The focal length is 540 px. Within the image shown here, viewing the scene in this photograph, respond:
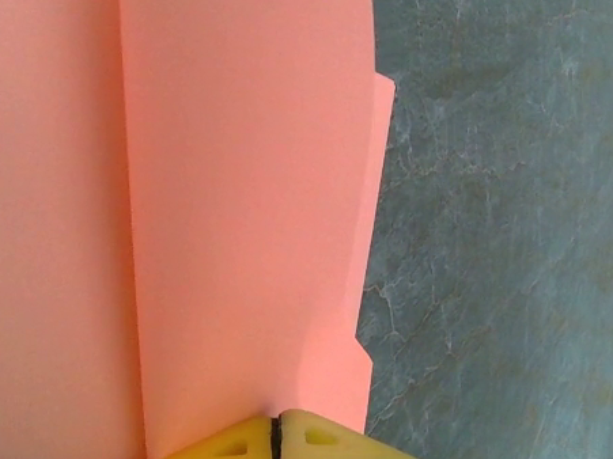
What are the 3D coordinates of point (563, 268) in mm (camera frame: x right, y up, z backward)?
(133, -20, -282)

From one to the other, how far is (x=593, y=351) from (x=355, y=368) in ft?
1.107

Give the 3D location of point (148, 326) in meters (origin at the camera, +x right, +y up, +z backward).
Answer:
(-0.022, -0.014, -0.074)

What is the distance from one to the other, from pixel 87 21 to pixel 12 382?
43mm

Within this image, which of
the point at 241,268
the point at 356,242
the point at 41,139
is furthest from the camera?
the point at 356,242

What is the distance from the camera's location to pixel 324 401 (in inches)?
4.32

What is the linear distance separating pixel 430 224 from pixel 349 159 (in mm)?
46

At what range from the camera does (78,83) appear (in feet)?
0.205

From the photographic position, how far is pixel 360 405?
0.411 feet

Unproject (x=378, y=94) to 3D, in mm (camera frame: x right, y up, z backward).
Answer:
(15, 29, -117)

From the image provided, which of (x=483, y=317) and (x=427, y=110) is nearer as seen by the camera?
(x=427, y=110)

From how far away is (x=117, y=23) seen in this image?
0.216 ft

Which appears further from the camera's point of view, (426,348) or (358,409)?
(426,348)

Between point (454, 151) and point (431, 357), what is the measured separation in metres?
0.060

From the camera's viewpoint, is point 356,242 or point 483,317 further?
point 483,317

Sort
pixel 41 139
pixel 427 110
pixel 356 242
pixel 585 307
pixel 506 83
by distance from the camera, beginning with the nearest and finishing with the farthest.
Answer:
1. pixel 41 139
2. pixel 356 242
3. pixel 427 110
4. pixel 506 83
5. pixel 585 307

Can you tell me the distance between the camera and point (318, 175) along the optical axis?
0.099 meters

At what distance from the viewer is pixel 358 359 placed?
0.122m

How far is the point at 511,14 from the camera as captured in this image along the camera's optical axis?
0.585 feet

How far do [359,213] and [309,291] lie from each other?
0.077 feet

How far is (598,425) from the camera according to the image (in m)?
0.466

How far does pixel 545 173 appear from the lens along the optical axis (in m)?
0.232
